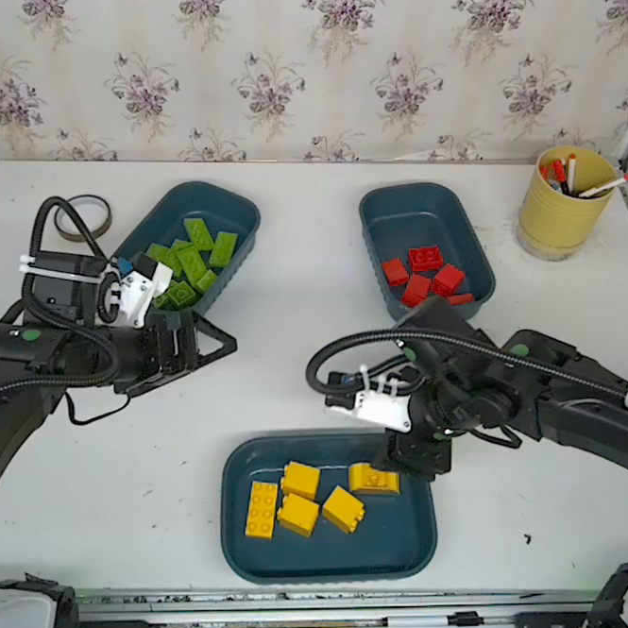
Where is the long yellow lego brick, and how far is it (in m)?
(263, 499), 0.847 m
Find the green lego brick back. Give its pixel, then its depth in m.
(196, 229), 1.122 m
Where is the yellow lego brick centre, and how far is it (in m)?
(300, 477), 0.851 m
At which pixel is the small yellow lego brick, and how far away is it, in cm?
(298, 514), 82.2 cm
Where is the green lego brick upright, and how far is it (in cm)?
(220, 252), 109.5 cm
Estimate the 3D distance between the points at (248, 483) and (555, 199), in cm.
58.4
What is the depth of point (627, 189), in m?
1.26
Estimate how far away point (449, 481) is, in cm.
87.8
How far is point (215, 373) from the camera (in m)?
0.97
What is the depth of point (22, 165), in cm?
124.4
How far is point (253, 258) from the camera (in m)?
1.10
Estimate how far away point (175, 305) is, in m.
1.02
